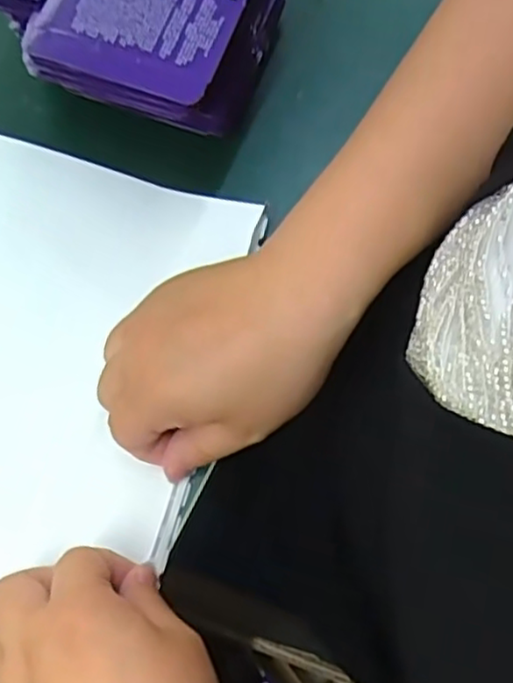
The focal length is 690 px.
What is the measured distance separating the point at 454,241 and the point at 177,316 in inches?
4.78

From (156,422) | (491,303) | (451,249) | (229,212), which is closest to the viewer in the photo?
(491,303)

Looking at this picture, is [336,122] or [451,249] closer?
[451,249]

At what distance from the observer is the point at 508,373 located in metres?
0.215

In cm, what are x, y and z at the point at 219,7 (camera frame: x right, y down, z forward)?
(-1.7, -15.7, 32.7)

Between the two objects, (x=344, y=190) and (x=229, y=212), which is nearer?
(x=344, y=190)

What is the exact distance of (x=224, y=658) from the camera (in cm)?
87.9

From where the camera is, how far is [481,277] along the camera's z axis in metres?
0.230

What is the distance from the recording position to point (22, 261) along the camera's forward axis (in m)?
0.453

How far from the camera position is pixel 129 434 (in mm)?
315

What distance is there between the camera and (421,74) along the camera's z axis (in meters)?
0.283

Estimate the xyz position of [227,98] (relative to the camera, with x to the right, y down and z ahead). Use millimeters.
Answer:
(-16, -131, 376)

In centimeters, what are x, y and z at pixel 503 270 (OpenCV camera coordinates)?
(8.2, -2.4, 22.9)

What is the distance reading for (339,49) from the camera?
0.422 metres

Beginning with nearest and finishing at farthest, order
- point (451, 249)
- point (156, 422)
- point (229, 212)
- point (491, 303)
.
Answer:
point (491, 303) < point (451, 249) < point (156, 422) < point (229, 212)

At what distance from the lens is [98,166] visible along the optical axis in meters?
0.382

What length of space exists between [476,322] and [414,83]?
115 millimetres

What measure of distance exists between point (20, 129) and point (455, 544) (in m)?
0.313

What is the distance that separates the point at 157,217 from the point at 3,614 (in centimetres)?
22.4

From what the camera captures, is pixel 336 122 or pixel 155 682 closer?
pixel 155 682

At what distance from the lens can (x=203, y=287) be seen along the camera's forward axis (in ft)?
1.033

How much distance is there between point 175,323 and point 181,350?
0.70 inches

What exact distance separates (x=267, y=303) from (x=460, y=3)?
0.459 ft
